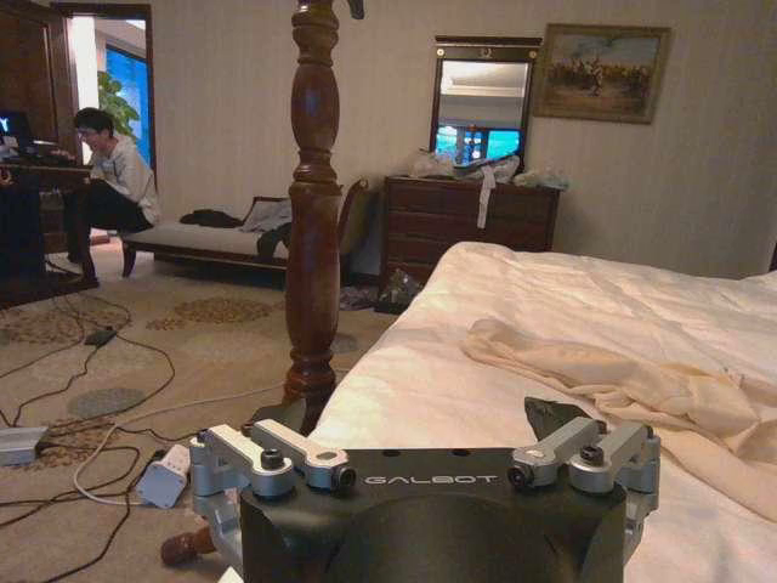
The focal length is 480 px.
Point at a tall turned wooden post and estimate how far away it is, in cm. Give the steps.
Location: (313, 261)
Endpoints: (294, 216), (336, 217)
Size in pixels = √((336 − 294)² + (217 − 216)²) = 42 px
Actual size ≈ 7.2 cm
Distance = focal length × actual size ÷ size in pixels = 480 × 7.2 ÷ 42 = 82.3 cm
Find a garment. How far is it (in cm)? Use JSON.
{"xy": [125, 170], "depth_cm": 325.1}
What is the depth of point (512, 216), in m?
3.221
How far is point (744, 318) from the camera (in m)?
1.027
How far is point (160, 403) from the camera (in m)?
1.749
